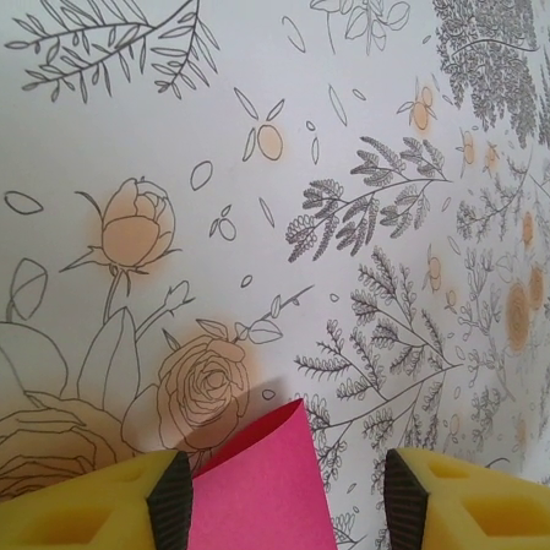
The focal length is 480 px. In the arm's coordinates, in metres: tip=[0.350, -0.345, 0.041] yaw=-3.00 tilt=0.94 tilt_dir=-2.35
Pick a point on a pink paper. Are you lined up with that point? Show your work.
Pink paper: at (262, 533)
Where the gripper would land, going straight down: (218, 451)
Error right in the picture ≈ 0.013 m
Error up in the picture ≈ -0.023 m
Picture right, in the arm's axes = (cos(yaw), sin(yaw)) = (cos(-3.00), sin(-3.00)) = (-0.990, -0.141)
Picture up, in the arm's axes = (-sin(yaw), cos(yaw)) = (0.141, -0.990)
Move = error right · picture right + error up · picture up = 0.013 · (-0.990, -0.141) + (-0.023) · (0.141, -0.990) = (-0.016, 0.021) m
Goal = tip + move = (0.350, -0.345) + (-0.016, 0.021) = (0.334, -0.324) m
Length of the move = √((-0.016)² + 0.021²) = 0.026 m
Lined up (within 0.02 m)? 0.026 ≥ 0.02, so no
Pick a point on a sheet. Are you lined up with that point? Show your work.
Sheet: at (172, 219)
Where the gripper would land, going straight down: (218, 451)
Error right in the picture ≈ -0.012 m
Error up in the picture ≈ 0.051 m
Picture right, in the arm's axes = (cos(yaw), sin(yaw)) = (cos(-3.00), sin(-3.00)) = (-0.990, -0.141)
Picture up, in the arm's axes = (-sin(yaw), cos(yaw)) = (0.141, -0.990)
Move = error right · picture right + error up · picture up = -0.012 · (-0.990, -0.141) + 0.051 · (0.141, -0.990) = (0.019, -0.049) m
Goal = tip + move = (0.350, -0.345) + (0.019, -0.049) = (0.369, -0.394) m
Length of the move = √(0.019² + (-0.049)²) = 0.053 m
Lined up (within 0.02 m)? 0.053 ≥ 0.02, so no
